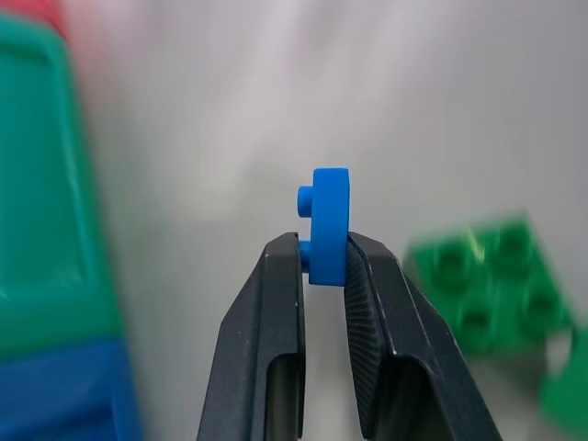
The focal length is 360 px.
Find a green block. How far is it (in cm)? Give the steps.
Position in the image: (484, 276)
Edges: (461, 231), (513, 350)
Span in the image = sqrt((513 - 461)**2 + (350 - 231)**2) = 130 px
Physical span ~ 3.3 cm
Distance = focal length * physical span / span in the image = 360 * 3.3 / 130 = 9.1 cm
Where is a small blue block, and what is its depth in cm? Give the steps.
Position in the image: (323, 202)
Edges: (321, 284), (324, 168)
Span in the image = sqrt((324 - 321)**2 + (284 - 168)**2) = 116 px
Physical span ~ 2.9 cm
Distance = focal length * physical span / span in the image = 360 * 2.9 / 116 = 9.0 cm
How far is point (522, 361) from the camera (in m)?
0.089
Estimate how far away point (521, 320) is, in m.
0.090
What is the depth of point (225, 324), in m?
0.067
